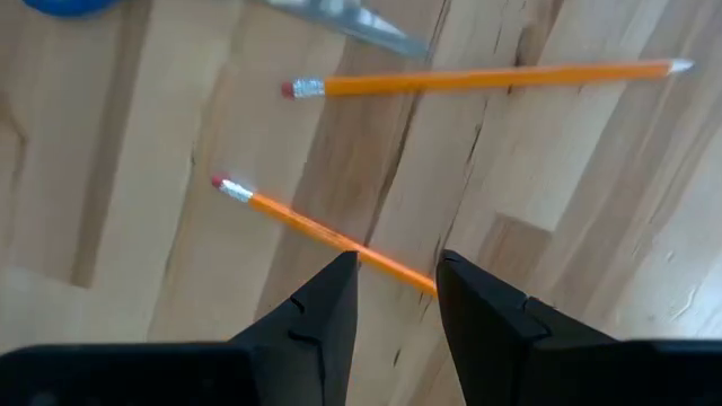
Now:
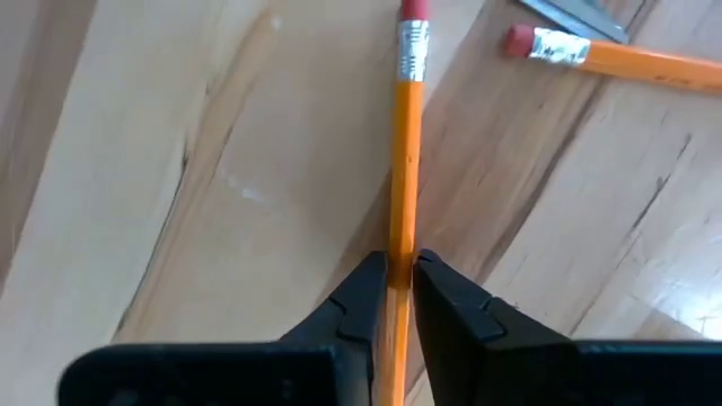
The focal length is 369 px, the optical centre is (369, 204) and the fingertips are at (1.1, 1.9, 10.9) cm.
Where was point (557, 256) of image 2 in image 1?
[425, 185]
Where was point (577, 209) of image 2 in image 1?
[429, 152]
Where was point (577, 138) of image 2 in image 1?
[418, 109]
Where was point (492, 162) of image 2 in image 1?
[369, 131]
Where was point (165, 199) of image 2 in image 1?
[184, 180]
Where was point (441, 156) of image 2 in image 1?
[335, 142]
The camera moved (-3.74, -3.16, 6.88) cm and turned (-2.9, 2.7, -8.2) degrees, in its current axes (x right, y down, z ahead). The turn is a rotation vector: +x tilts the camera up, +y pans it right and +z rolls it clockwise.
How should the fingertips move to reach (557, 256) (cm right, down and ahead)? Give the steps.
Same point in image 1: (425, 185)
Lens distortion: small
Corrected for the turn = (425, 185) rotated by (2.9, -2.7, 8.2) degrees = (411, 173)
Disparity in x = 411 − 557 = -146 px
Pixels from centre = 411 − 369 = 42 px
Depth = (focal length × move right − pixels from centre × move ahead) / disparity = (369 × (-3.74) − 42 × 6.88) / (-146) = (-1380.06 − 288.96) / (-146) = -1669.02 / (-146) = 11.4 cm
Right of the camera = (x − centre x) × depth / focal length = (557 − 369) × 11.4 / 369 = 5.8 cm
Down from the camera = (y − centre y) × depth / focal length = (256 − 204) × 11.4 / 369 = 1.6 cm
From the fingertips = (right, down, depth) − fingertips = (5.8, 1.6, 11.4) − (1.1, 1.9, 10.9) = (4.7, -0.3, 0.5) cm
Between the fingers? maybe
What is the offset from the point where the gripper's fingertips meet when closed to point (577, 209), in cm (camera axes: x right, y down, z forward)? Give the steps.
Same point in image 1: (429, 152)
Lens distortion: small
Corrected for the turn = (429, 152) rotated by (2.9, -2.7, 8.2) degrees = (420, 141)
Disparity in x = 420 − 577 = -157 px
Pixels from centre = 420 − 369 = 51 px
Depth = (focal length × move right − pixels from centre × move ahead) / disparity = (369 × (-3.74) − 51 × 6.88) / (-157) = (-1380.06 − 350.88) / (-157) = -1730.94 / (-157) = 11.0 cm
Right of the camera = (x − centre x) × depth / focal length = (577 − 369) × 11.0 / 369 = 6.2 cm
Down from the camera = (y − centre y) × depth / focal length = (209 − 204) × 11.0 / 369 = 0.1 cm
From the fingertips = (right, down, depth) − fingertips = (6.2, 0.1, 11.0) − (1.1, 1.9, 10.9) = (5.1, -1.8, 0.1) cm
Between the fingers? no
